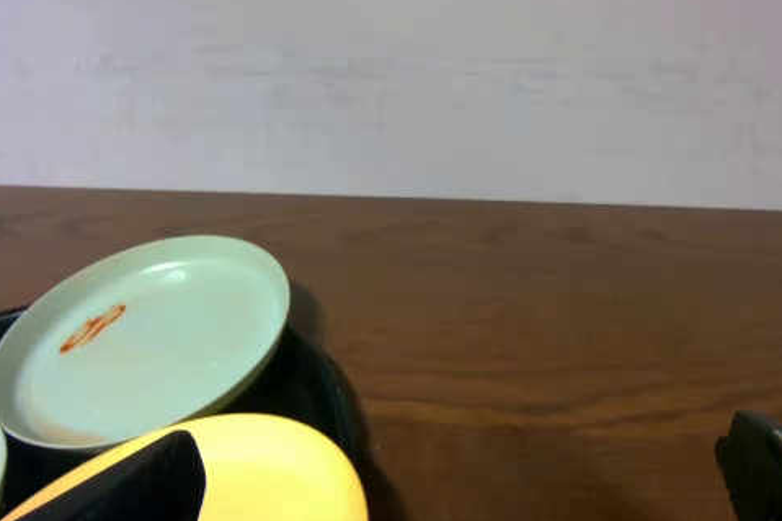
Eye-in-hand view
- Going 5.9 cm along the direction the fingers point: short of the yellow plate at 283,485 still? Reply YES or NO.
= YES.
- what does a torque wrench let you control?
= how tightly a fastener is turned
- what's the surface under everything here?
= brown wood-grain tabletop
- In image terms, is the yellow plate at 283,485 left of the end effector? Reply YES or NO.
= YES.
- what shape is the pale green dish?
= round, with a raised rim
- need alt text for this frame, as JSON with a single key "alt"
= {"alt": "Wrist-camera view of a stained mint plate and a yellow plate in a dark round container on a wooden table"}
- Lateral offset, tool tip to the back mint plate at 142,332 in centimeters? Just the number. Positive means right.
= -21.1
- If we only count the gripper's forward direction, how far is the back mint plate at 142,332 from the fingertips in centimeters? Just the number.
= 23.9
